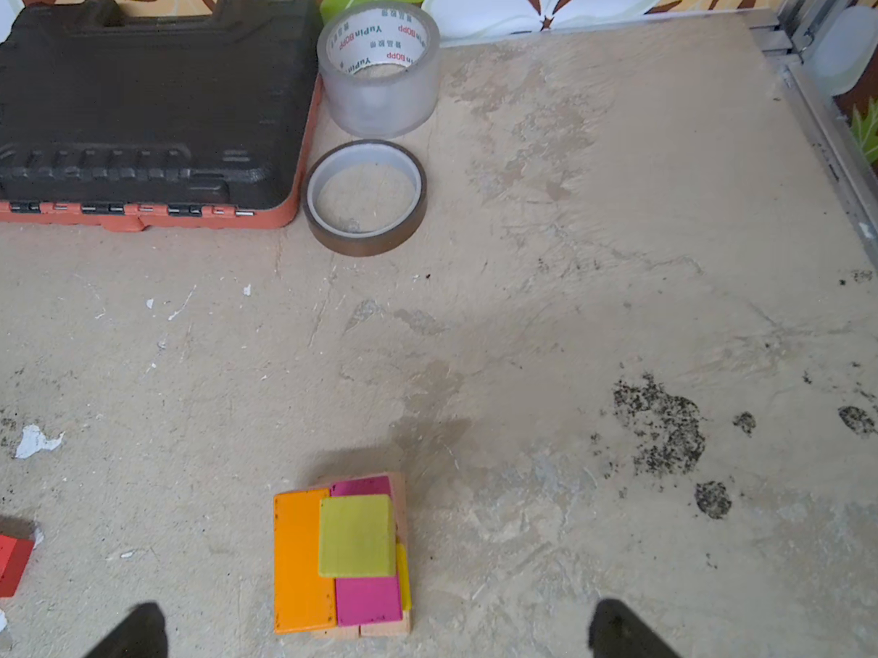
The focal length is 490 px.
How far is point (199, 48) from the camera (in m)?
0.374
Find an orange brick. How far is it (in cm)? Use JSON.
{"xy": [301, 560], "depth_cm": 23.1}
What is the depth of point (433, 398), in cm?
30.3
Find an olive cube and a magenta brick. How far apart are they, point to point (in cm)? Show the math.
Olive cube: pixel (354, 535), depth ≈ 20.4 cm
Magenta brick: pixel (369, 598), depth ≈ 22.1 cm
Difference across the image ≈ 3.4 cm
Depth difference = 22.1 - 20.4 = 1.7 cm
Distance = sqrt(difference across the image^2 + depth difference^2) = sqrt(3.4^2 + 1.7^2) = 3.8 cm
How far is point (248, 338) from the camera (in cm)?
33.2
